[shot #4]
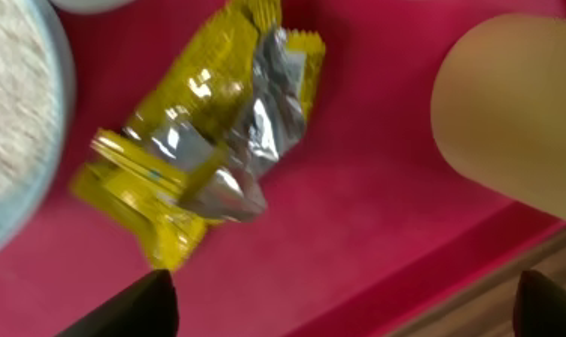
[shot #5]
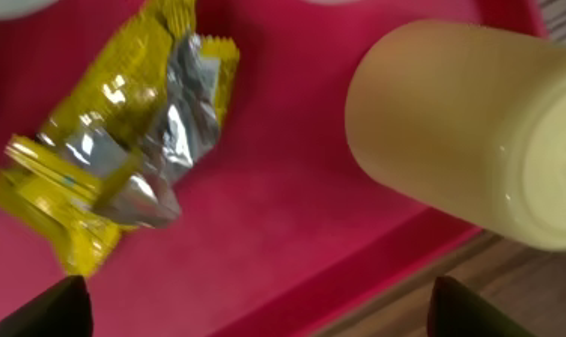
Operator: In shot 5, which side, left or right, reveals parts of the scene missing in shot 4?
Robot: Right
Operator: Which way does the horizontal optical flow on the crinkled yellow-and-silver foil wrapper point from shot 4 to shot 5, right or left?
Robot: Left
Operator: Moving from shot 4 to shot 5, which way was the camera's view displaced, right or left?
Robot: Right
